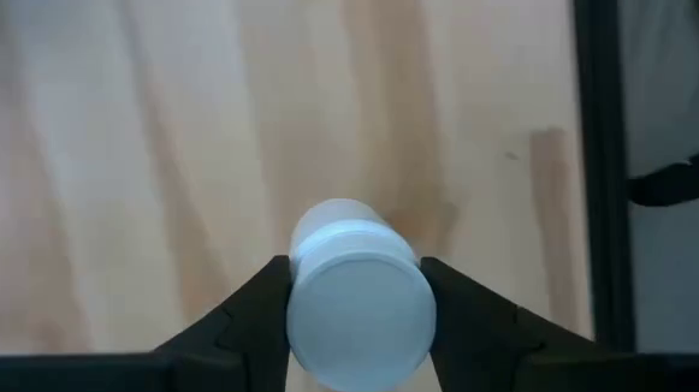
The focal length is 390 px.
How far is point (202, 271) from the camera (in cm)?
17.2
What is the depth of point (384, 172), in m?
0.169
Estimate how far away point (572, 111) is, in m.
0.169
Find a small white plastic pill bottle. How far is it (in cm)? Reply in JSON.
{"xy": [360, 310], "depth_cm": 8.7}
